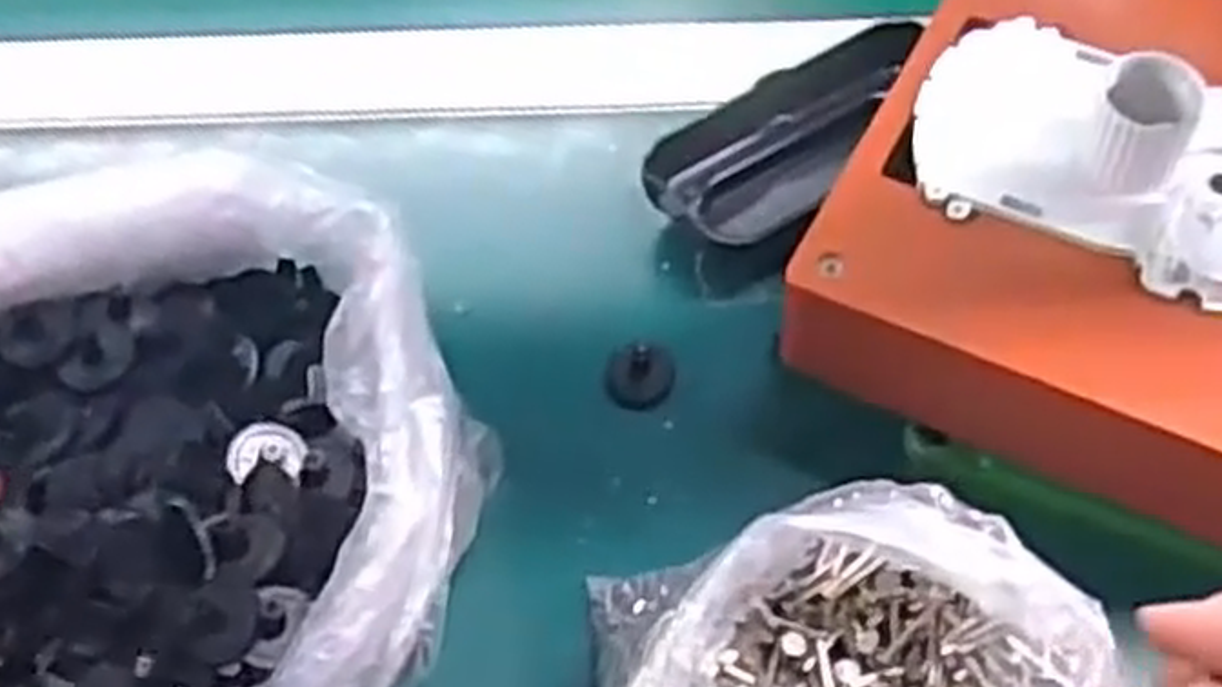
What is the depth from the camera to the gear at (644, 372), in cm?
42.6
